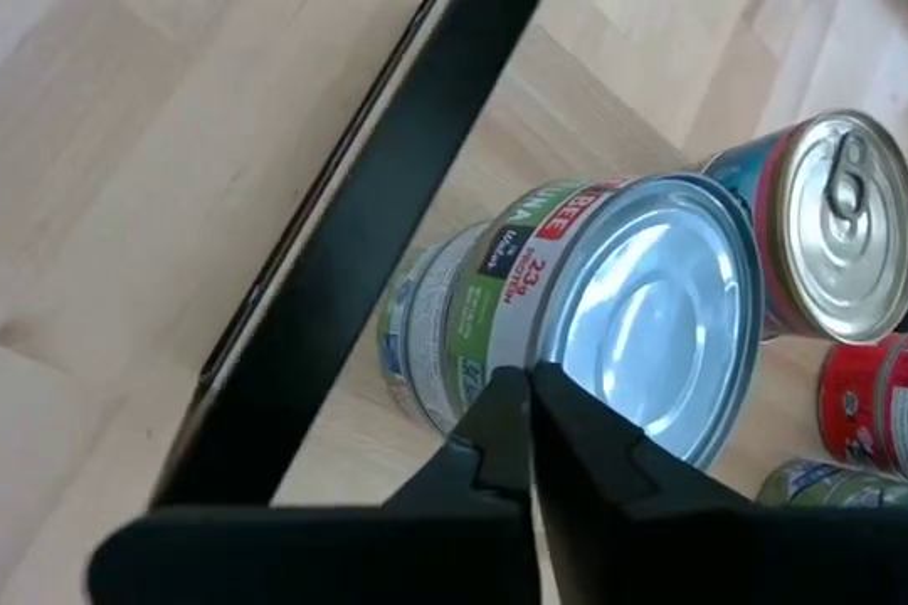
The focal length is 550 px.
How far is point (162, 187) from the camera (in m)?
0.21
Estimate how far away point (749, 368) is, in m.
0.15
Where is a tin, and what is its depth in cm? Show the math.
Position in the image: (823, 182)
Opposite edges: (789, 127), (873, 342)
Apparent size = √((873 - 789)² + (342 - 127)²) = 231 px
True size ≈ 8.6 cm
Distance from the camera = focal length × true size / apparent size = 550 × 8.6 / 231 = 20.5 cm
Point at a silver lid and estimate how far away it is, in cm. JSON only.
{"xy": [654, 313], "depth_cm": 13.5}
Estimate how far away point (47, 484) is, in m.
0.20
